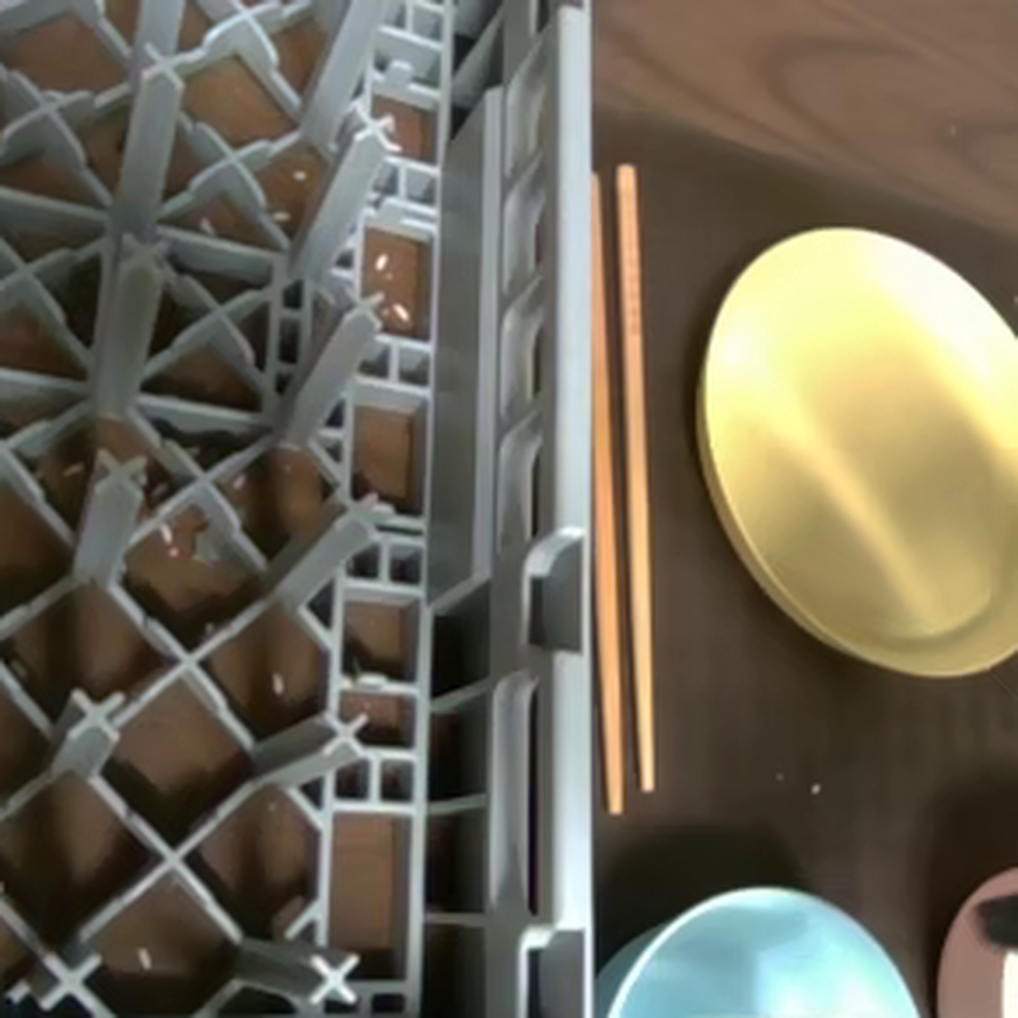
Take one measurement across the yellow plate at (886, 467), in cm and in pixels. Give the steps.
True size ≈ 17.8 cm
Opposite edges: (886, 239), (886, 666)
Size in pixels = 666 - 239 = 427 px
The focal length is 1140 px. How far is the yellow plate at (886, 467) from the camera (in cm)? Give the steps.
Distance = focal length · true size / size in pixels = 1140 · 17.8 / 427 = 47.5 cm
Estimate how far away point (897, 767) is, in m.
0.436
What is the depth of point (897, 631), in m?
0.448
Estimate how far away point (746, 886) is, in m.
0.396
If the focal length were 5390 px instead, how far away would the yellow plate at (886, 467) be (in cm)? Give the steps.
Distance = focal length · true size / size in pixels = 5390 · 17.8 / 427 = 224.7 cm
